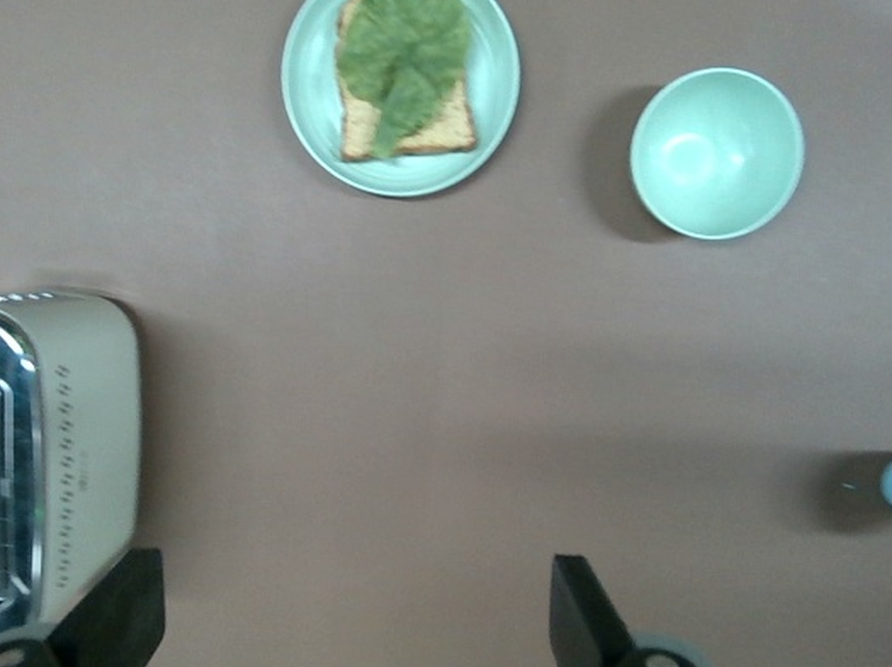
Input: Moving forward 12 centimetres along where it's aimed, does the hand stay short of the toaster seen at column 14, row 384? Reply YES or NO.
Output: YES
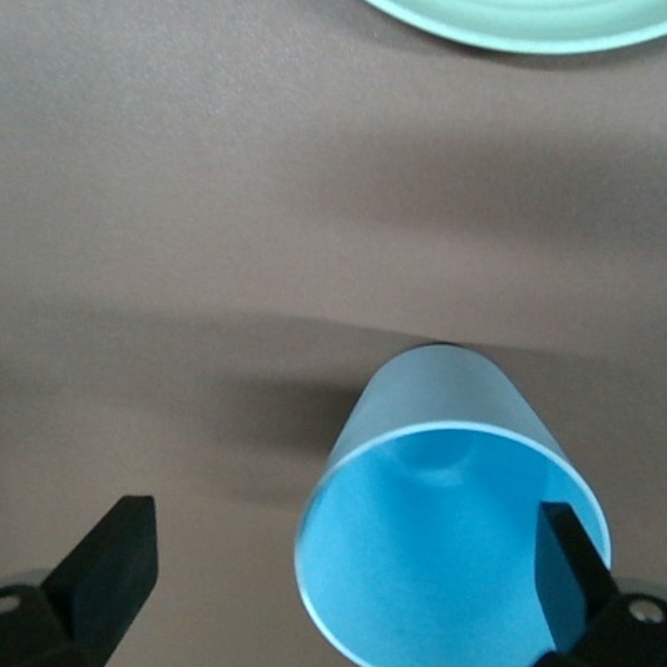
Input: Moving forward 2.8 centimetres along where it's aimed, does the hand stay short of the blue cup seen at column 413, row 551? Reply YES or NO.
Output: YES
